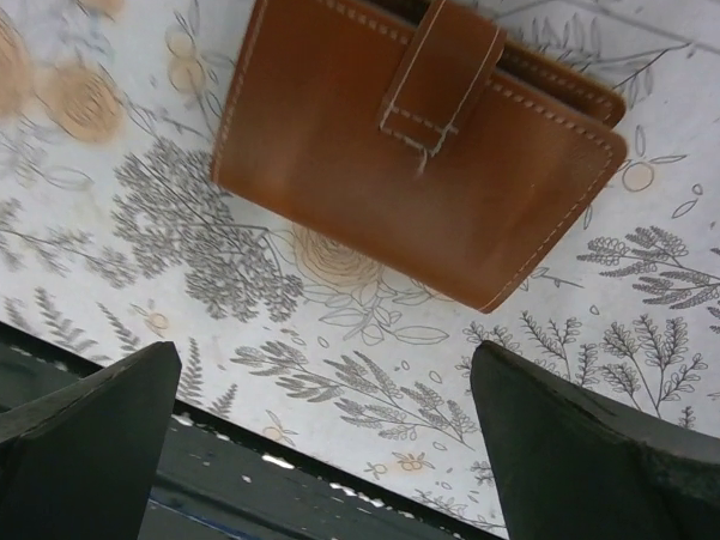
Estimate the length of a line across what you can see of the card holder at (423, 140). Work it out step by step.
Real size ≈ 10.2 cm
Opposite edges: (242, 48), (581, 211)
Size in the image = √((581 − 242)² + (211 − 48)²) = 376 px
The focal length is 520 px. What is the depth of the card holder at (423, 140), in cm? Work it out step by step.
Distance = focal length × real size ÷ size in the image = 520 × 10.2 ÷ 376 = 14.1 cm
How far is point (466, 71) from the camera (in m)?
0.13
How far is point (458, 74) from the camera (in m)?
0.13
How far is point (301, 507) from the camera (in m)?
0.26
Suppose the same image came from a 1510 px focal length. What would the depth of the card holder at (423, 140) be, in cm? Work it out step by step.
Distance = focal length × real size ÷ size in the image = 1510 × 10.2 ÷ 376 = 41.0 cm
